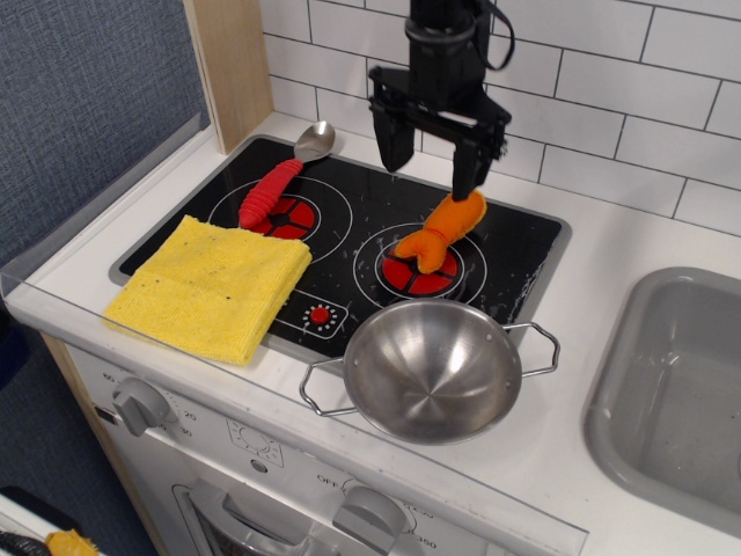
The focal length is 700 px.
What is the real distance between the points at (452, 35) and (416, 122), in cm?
7.3
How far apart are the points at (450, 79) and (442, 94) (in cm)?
1.0
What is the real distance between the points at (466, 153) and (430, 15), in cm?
8.4
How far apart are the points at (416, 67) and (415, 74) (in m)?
0.005
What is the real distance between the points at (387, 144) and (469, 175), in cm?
6.5
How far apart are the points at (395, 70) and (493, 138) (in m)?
0.084
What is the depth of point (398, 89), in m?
0.441
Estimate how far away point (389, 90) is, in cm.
46.0
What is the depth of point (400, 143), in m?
0.480
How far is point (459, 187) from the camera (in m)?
0.452
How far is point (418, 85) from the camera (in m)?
0.426
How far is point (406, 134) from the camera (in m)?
0.482
